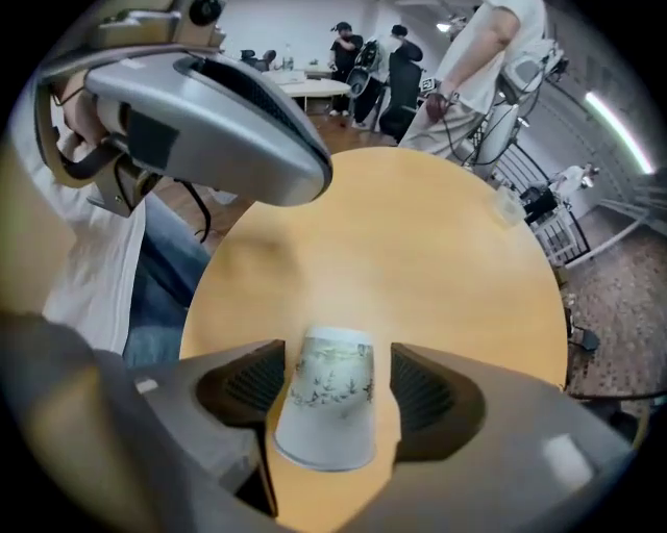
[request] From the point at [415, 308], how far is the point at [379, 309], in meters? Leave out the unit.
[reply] 0.047
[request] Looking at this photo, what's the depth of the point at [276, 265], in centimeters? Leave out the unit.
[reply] 17.4
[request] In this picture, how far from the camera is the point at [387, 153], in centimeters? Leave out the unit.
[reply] 30.9
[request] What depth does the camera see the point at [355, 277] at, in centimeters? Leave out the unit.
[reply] 17.9
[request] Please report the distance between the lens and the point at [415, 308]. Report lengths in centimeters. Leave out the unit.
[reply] 17.2
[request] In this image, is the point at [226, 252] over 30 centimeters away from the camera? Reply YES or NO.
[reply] NO.
